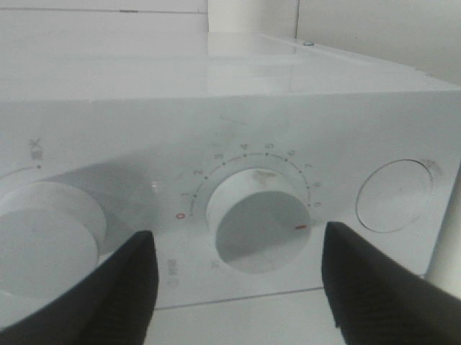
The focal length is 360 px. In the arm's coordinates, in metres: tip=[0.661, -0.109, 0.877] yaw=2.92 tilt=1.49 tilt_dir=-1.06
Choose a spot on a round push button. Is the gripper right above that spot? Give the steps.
Round push button: at (394, 195)
Where the gripper would land: (231, 252)
Error right in the picture ≈ -0.010 m, ignoring height (the point only appears right of the landing spot because of the viewpoint)
Error up in the picture ≈ 0.027 m
Picture right, in the arm's axes = (cos(yaw), sin(yaw)) = (cos(2.92), sin(2.92)) = (-0.976, 0.220)
Picture up, in the arm's axes = (-sin(yaw), cos(yaw)) = (-0.220, -0.976)
Move = error right * picture right + error up * picture up = -0.010 * (-0.976, 0.220) + 0.027 * (-0.220, -0.976) = (0.004, -0.029) m
Target = tip + move = (0.661, -0.109) + (0.004, -0.029) = (0.665, -0.138) m
Distance to move = sqrt(0.004^2 + (-0.029)^2) = 0.029 m
Lined up (within 0.02 m)? 0.029 >= 0.02, so no
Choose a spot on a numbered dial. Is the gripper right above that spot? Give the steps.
Numbered dial: at (256, 219)
Where the gripper would land: (231, 252)
Error right in the picture ≈ 0.003 m
Error up in the picture ≈ 0.011 m
Picture right, in the arm's axes = (cos(yaw), sin(yaw)) = (cos(2.92), sin(2.92)) = (-0.976, 0.220)
Picture up, in the arm's axes = (-sin(yaw), cos(yaw)) = (-0.220, -0.976)
Move = error right * picture right + error up * picture up = 0.003 * (-0.976, 0.220) + 0.011 * (-0.220, -0.976) = (-0.005, -0.010) m
Target = tip + move = (0.661, -0.109) + (-0.005, -0.010) = (0.656, -0.119) m
Distance to move = sqrt((-0.005)^2 + (-0.010)^2) = 0.011 m
Lined up (within 0.02 m)? 0.011 < 0.02, so yes
